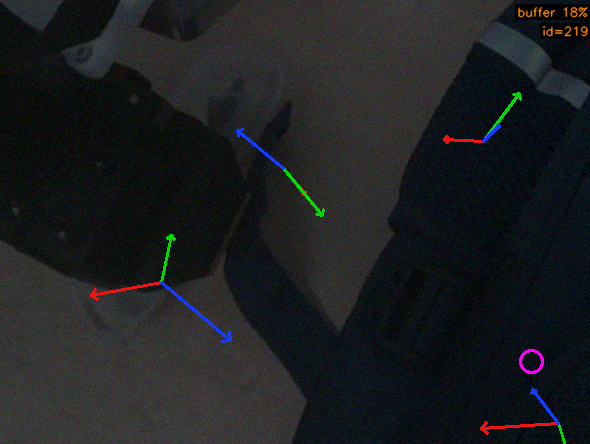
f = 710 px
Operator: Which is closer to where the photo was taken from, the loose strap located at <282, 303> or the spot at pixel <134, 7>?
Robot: The spot at pixel <134, 7>.
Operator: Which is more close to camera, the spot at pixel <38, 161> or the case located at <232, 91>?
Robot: The spot at pixel <38, 161>.
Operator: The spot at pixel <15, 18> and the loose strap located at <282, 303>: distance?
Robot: 16.1 centimetres.
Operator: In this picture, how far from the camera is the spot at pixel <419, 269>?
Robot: 23.3 centimetres.
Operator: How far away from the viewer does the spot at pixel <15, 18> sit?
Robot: 15.8 centimetres.
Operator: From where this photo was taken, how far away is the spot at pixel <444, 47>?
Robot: 31.2 centimetres.
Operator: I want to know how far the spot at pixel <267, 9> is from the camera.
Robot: 34.5 centimetres.
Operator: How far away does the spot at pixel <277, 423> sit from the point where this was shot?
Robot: 27.4 centimetres.
